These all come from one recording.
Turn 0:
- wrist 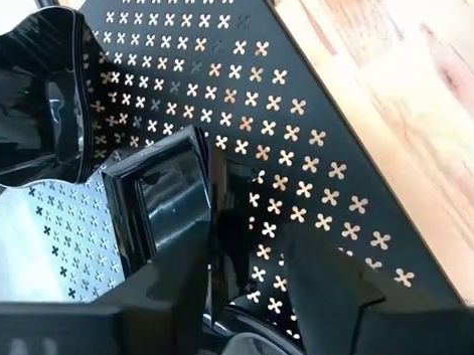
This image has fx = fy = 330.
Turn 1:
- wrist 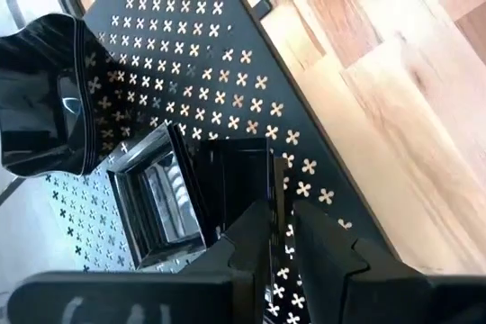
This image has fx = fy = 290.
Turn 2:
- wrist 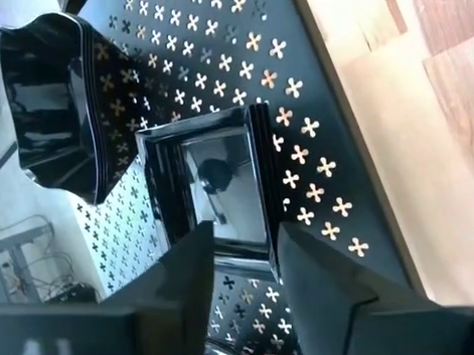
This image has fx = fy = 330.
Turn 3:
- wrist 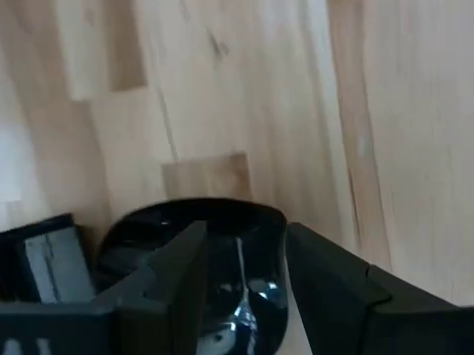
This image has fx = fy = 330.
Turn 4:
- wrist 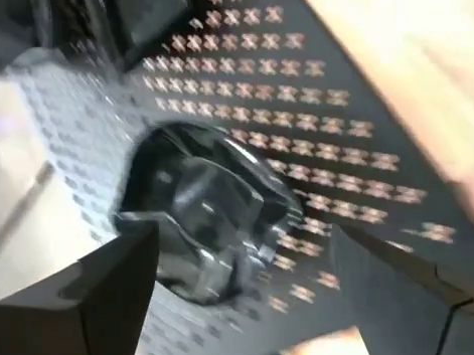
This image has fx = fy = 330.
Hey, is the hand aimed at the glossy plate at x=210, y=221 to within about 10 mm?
Nope.
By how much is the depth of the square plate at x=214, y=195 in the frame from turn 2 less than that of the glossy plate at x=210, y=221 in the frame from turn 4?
22 mm.
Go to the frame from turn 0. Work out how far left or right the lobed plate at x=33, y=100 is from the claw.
Left: 131 mm.
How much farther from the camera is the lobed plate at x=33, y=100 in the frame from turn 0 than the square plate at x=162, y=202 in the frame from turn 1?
35 mm.
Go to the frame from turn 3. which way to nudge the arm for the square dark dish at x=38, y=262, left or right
Left.
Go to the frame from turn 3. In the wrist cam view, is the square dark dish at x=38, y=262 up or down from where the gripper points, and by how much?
Down: 45 mm.
